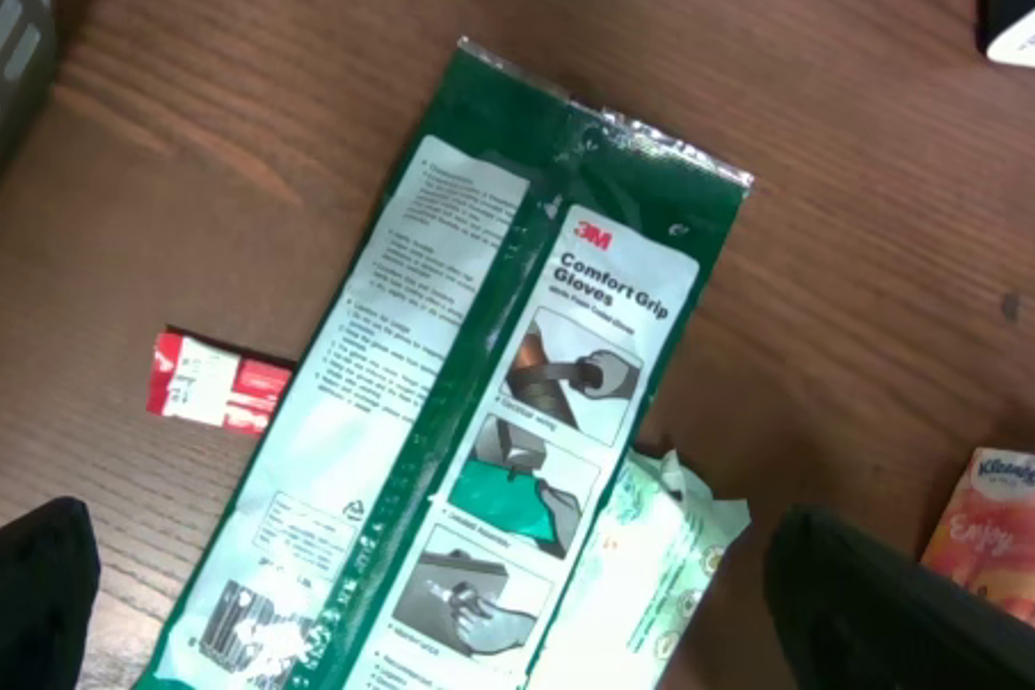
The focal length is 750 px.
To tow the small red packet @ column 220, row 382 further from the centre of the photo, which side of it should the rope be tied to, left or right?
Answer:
Left.
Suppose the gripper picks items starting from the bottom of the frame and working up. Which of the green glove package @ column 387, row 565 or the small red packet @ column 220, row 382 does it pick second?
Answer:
The small red packet.
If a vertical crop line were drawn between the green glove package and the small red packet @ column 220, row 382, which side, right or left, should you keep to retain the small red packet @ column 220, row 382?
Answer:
Left.
